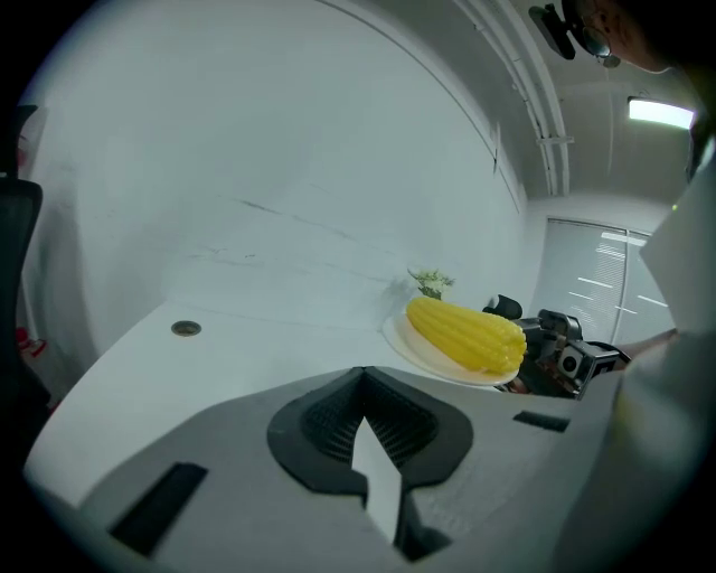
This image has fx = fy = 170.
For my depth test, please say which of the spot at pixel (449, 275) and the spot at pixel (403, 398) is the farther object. The spot at pixel (449, 275)
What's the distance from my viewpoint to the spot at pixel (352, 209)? Approx. 21.5 in
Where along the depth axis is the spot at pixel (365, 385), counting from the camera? Approx. 3.9 in
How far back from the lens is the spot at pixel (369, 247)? Approx. 24.0 in
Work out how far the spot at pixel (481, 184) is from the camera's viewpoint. Approx. 36.4 in
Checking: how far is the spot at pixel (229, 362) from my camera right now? Approx. 10.2 in
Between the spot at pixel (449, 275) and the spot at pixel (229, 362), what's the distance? Approx. 40.0 in
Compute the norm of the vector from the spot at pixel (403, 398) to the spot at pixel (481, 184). Approx. 55.7 in
